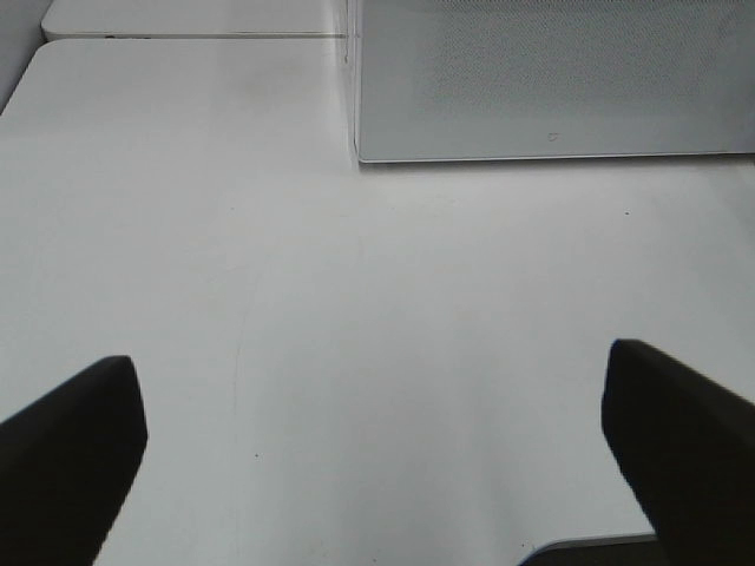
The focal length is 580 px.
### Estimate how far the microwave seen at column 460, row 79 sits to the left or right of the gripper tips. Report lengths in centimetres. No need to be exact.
7 right

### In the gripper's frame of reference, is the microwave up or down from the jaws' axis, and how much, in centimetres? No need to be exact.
4 up

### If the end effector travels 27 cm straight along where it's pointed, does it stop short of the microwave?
Yes.

